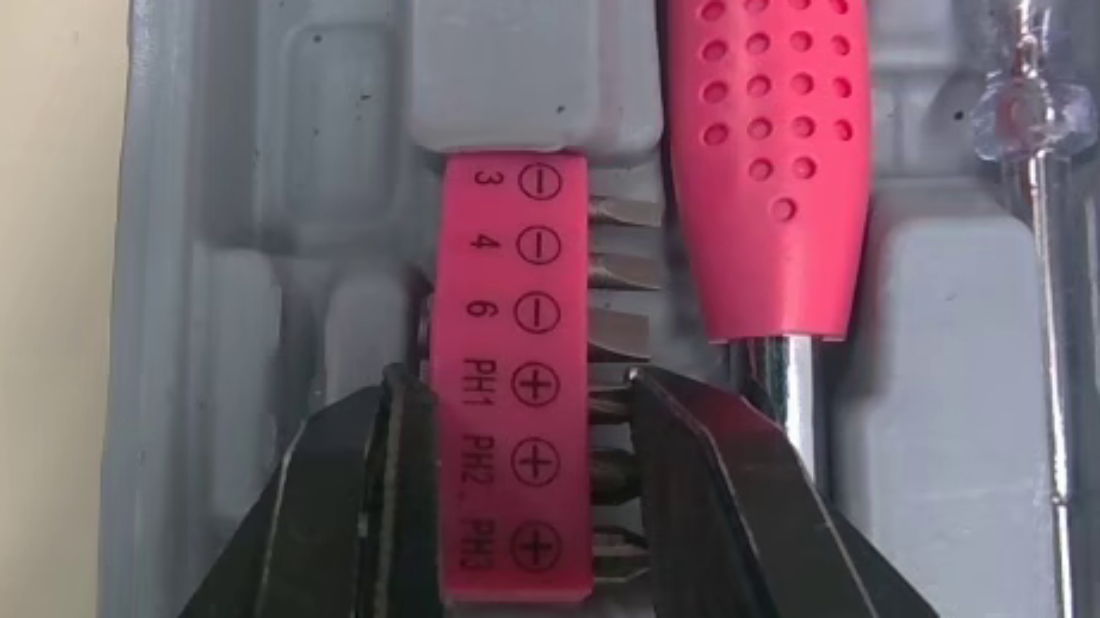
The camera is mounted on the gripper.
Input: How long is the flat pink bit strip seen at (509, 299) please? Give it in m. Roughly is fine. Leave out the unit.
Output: 0.05
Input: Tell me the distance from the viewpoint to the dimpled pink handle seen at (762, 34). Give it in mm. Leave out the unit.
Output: 96
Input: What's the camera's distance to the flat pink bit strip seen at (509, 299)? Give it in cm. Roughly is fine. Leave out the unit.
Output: 10
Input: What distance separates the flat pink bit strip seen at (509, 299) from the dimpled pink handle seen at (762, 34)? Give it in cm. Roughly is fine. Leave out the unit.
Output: 4
